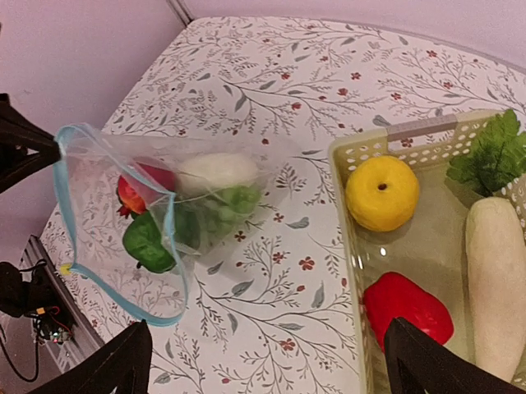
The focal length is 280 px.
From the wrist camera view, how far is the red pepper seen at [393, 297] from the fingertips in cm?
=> 16.8cm
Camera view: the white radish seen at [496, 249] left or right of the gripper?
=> Right
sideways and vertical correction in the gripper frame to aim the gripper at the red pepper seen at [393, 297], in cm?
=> Right: 11.1cm, down: 8.4cm
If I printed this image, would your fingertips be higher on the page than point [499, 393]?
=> Yes
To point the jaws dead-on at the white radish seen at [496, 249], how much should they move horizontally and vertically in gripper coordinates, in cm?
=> Right: 21.5cm, down: 4.2cm
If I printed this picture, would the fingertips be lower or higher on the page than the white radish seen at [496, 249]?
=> Lower
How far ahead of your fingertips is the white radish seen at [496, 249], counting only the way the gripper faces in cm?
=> 9.3cm
